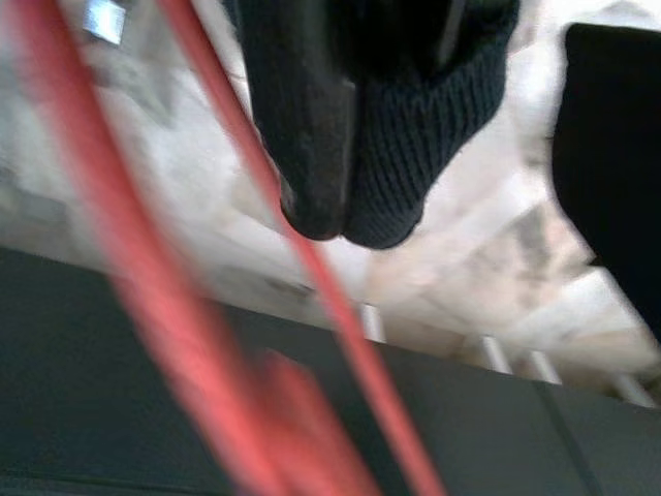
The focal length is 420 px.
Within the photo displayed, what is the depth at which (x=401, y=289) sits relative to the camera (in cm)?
91.4

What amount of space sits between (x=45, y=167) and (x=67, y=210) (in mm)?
100

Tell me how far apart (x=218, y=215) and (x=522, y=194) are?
64.0 centimetres

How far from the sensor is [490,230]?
86.8 centimetres

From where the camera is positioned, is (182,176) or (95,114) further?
(182,176)

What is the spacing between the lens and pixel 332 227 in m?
0.075

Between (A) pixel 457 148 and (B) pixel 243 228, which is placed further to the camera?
(B) pixel 243 228

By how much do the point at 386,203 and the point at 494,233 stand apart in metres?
0.869

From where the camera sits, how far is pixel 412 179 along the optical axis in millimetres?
61

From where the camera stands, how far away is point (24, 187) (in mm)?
937

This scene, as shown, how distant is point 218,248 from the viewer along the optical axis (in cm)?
85.7

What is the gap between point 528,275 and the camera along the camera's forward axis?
0.922 metres

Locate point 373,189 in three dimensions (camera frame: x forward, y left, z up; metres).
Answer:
(0.063, -0.007, 0.008)

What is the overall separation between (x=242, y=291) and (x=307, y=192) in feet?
2.510

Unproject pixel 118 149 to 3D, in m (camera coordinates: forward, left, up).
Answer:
(0.064, 0.032, 0.014)

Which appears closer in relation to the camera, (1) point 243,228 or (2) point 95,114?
(2) point 95,114

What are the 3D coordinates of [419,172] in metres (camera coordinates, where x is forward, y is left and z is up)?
(0.060, -0.013, 0.010)

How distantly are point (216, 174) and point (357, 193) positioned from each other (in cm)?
88.1

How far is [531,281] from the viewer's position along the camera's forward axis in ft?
3.053

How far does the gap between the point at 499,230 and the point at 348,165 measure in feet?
2.883

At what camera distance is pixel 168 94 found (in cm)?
79.3
